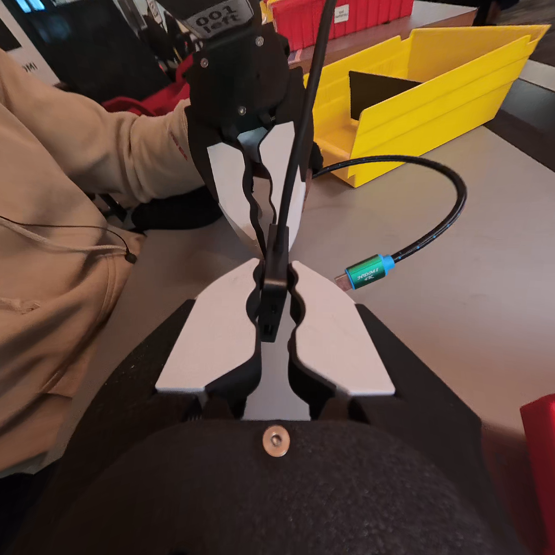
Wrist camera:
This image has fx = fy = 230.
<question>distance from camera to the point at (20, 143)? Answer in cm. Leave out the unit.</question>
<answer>26.7</answer>
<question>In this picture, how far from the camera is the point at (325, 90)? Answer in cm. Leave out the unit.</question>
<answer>41.5</answer>
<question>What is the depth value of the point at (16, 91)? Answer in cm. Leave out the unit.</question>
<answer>27.8</answer>
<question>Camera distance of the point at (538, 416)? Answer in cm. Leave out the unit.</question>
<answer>12.2</answer>
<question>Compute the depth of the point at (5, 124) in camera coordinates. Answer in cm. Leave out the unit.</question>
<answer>26.0</answer>
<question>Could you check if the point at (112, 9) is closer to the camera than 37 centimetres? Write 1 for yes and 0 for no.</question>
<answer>0</answer>
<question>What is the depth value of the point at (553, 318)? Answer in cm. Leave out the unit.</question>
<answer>18.6</answer>
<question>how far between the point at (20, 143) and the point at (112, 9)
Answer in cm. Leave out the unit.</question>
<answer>110.7</answer>
